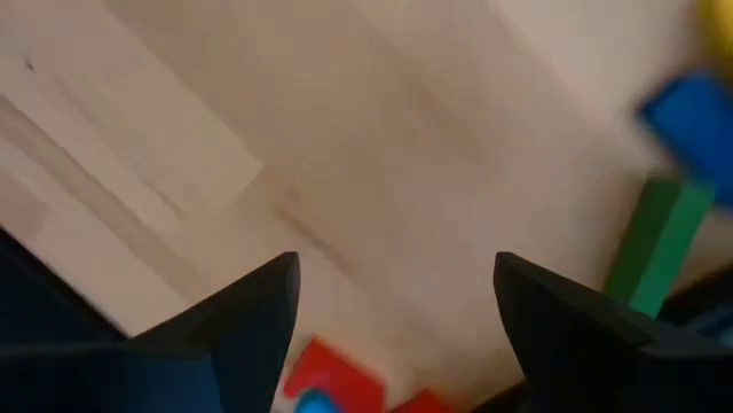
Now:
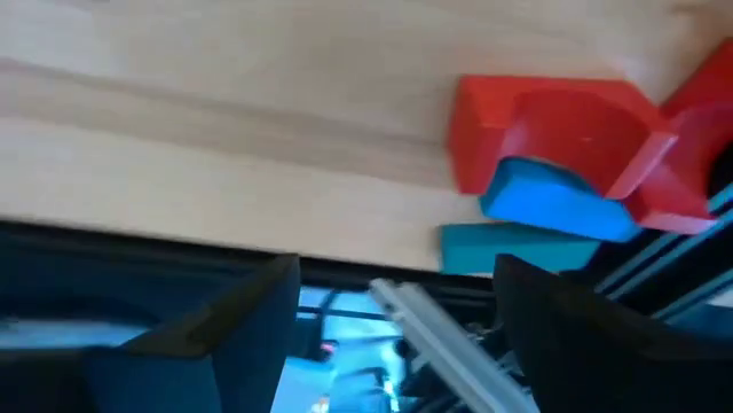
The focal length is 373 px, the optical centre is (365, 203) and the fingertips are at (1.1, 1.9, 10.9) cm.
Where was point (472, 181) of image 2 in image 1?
[289, 390]
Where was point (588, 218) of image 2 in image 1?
out of view
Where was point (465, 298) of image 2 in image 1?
out of view
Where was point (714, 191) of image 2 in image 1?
out of view
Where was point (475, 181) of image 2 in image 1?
[292, 392]
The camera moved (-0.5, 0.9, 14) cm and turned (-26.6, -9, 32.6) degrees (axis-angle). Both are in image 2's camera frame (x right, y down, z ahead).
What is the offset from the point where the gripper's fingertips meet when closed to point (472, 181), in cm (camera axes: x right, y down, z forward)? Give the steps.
Match in image 1: (289, 390)
Lens distortion: small
Corrected for the turn = (289, 390) rotated by (26.6, 9, -32.6) degrees = (406, 205)
Shift in x = 406 - 472 = -66 px
Pixels from centre = 406 - 365 = 41 px
Depth = (focal length × move right - pixels from centre × move ahead) / shift = (373 × (-0.5) - 41 × 14) / (-66) = (-186.5 - 574) / (-66) = -760.5 / (-66) = 11.5 cm
Right of the camera = (x - centre x) × depth / focal length = (472 - 365) × 11.5 / 373 = 3.3 cm
Down from the camera = (y - centre y) × depth / focal length = (181 - 203) × 11.5 / 373 = -0.7 cm
Offset = (right, down, depth) - fingertips = (3.3, -0.7, 11.5) - (1.1, 1.9, 10.9) = (2.2, -2.6, 0.6) cm
If I closed now, would that point be between the fingertips? no
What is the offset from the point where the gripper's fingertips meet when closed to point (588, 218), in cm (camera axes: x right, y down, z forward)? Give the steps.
Match in image 1: out of view, so can't triangulate
Depth by eye ≈ 15.3 cm
Right of the camera = (x - centre x) × depth / focal length = (588 - 365) × 15.3 / 373 = 9.1 cm
Down from the camera = (y - centre y) × depth / focal length = (218 - 203) × 15.3 / 373 = 0.6 cm
Offset = (right, down, depth) - fingertips = (9.1, 0.6, 15.3) - (1.1, 1.9, 10.9) = (8.0, -1.3, 4.4) cm
If I closed now, would that point be between the fingertips? no
